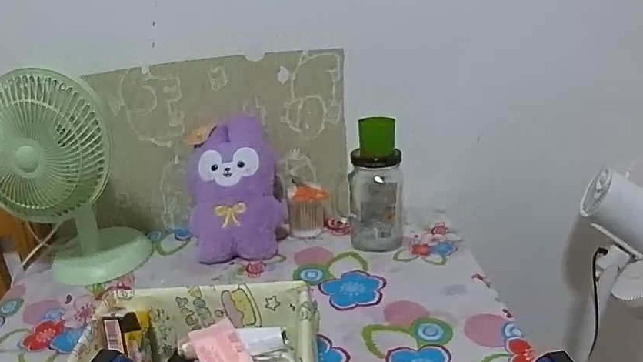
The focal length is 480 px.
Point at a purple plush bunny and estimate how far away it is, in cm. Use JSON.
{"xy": [230, 173], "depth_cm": 66.6}
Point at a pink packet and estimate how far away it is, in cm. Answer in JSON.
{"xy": [221, 353], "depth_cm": 36.5}
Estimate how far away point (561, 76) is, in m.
0.740
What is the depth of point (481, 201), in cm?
81.8
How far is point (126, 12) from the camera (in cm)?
65.3
